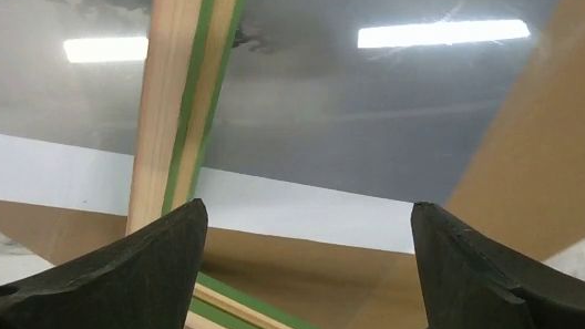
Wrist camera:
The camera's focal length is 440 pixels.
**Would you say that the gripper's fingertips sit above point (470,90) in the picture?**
no

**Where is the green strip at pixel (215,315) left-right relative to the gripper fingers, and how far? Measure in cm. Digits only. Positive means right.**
-5.3

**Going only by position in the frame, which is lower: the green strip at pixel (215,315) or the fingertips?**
the green strip at pixel (215,315)

